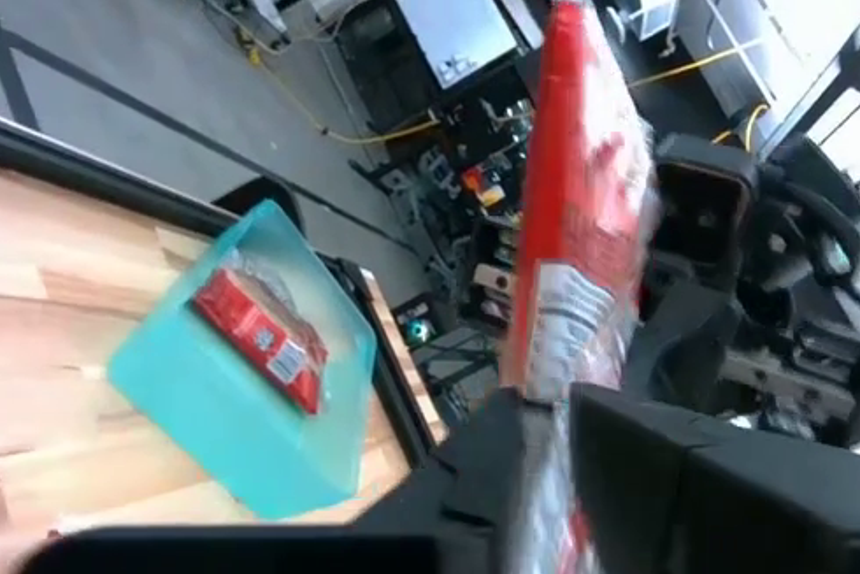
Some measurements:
<question>Aligning with the teal basket at (279, 455). Lateral correction? Vertical correction? (in centimetres) No need to be exact.</question>
<answer>left 16 cm, down 18 cm</answer>
